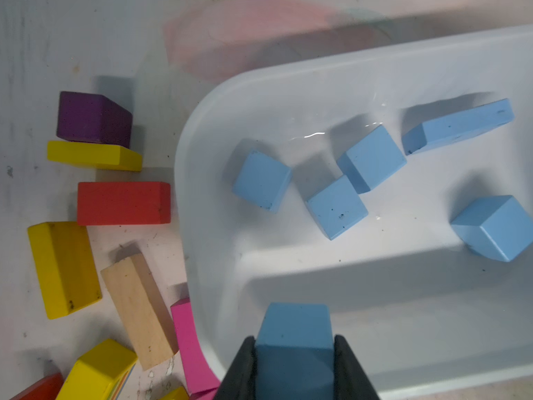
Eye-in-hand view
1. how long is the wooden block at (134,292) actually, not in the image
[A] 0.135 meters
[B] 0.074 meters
[B]
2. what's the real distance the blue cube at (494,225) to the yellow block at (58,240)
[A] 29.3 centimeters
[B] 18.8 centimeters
[A]
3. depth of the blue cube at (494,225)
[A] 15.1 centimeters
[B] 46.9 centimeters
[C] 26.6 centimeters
[A]
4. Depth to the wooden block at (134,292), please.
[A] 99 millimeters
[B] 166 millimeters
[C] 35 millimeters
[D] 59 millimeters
[B]
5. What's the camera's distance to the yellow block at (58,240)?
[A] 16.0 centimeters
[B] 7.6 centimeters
[A]
